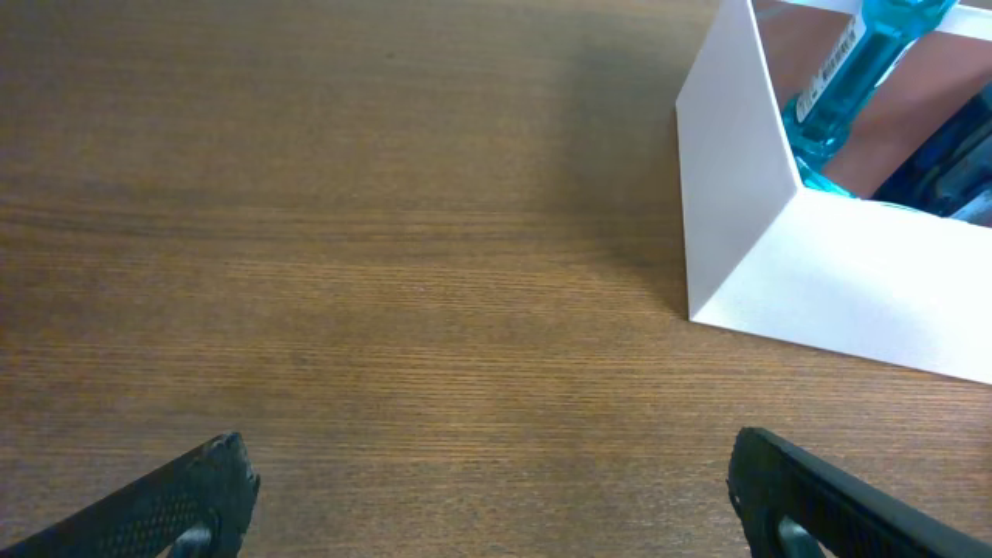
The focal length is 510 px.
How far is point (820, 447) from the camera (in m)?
0.22
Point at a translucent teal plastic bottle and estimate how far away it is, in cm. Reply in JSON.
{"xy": [890, 24], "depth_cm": 23.8}
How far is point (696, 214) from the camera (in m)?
0.27
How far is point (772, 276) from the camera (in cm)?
21.3
